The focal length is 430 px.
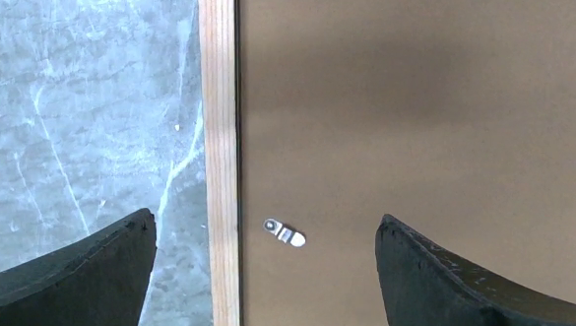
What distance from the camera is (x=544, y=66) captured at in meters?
0.199

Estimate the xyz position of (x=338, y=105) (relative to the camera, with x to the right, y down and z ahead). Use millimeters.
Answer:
(24, -28, 207)

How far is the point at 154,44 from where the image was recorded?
0.644 ft

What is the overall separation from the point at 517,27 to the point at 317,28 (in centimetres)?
9.0

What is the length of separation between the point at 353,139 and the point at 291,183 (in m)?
0.039

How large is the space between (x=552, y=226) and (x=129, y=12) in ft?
0.797

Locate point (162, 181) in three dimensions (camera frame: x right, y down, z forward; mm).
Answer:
(-66, 10, 224)

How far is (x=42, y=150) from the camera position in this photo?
0.217m

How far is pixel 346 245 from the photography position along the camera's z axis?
0.780 feet

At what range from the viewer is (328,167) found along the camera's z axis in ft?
0.721

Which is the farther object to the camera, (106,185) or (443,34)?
(106,185)

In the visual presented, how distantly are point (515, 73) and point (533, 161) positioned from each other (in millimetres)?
48

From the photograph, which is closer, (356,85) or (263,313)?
(356,85)

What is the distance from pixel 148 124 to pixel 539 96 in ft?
0.626

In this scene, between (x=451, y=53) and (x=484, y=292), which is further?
(x=451, y=53)

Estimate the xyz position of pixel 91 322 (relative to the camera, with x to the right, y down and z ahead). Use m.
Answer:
(-0.046, 0.037, 0.097)

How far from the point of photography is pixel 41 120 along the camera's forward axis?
21.1 cm

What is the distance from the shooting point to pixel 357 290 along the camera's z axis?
250 millimetres

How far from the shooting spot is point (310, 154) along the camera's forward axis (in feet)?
0.711

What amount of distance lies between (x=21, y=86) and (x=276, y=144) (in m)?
0.127

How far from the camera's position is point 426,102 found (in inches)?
8.11

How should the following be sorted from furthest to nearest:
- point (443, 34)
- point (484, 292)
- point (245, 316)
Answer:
point (245, 316)
point (443, 34)
point (484, 292)

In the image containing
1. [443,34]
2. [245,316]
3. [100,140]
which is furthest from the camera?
[245,316]
